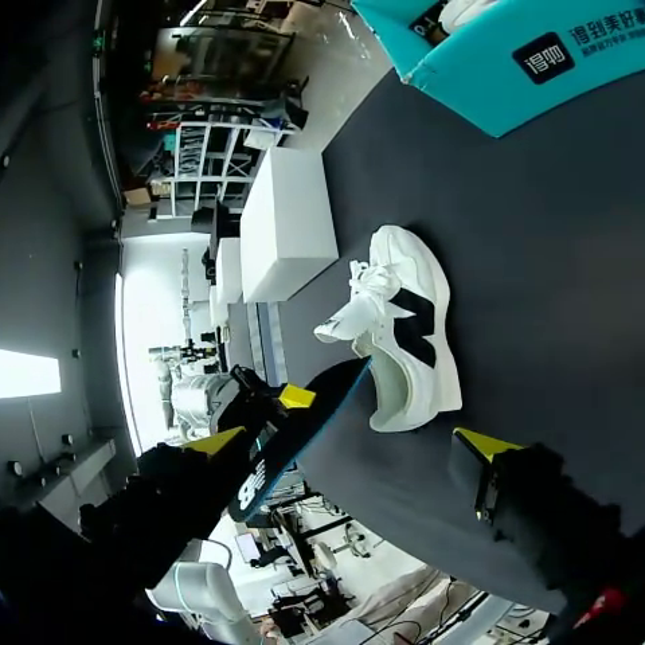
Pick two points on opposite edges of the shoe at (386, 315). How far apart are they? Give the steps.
Physical size ~ 23.9 cm
Opposite edges: (354, 262), (445, 410)
Size in pixels = sqrt((445 - 354)**2 + (410 - 262)**2) = 174 px
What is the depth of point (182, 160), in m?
2.710
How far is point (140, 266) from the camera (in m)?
3.850
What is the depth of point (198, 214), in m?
3.902
